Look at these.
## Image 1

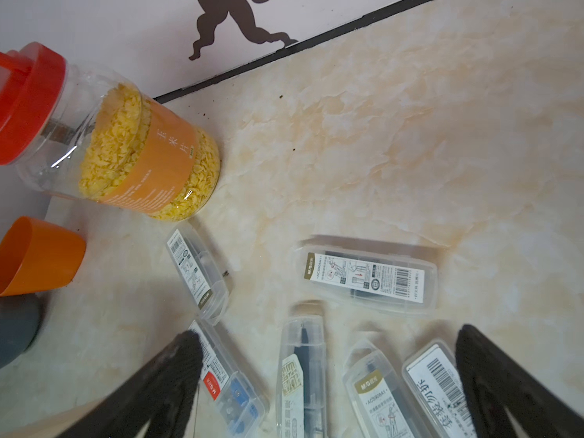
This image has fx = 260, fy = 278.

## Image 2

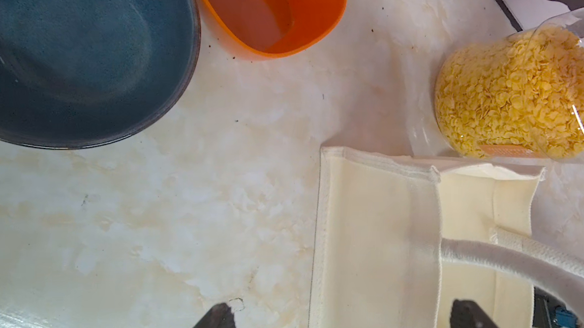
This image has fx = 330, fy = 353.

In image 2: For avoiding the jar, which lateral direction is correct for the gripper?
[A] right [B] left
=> B
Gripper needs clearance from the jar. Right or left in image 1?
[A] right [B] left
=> A
